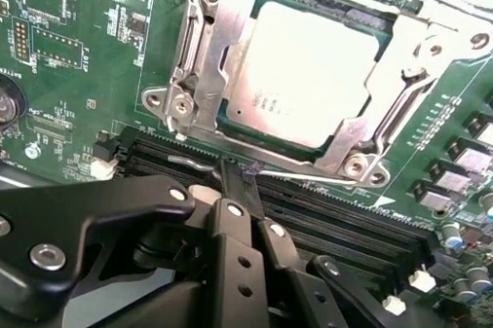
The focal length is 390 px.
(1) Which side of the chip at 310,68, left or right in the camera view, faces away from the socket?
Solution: Right.
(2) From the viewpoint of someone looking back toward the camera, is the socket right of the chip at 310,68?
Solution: Yes.
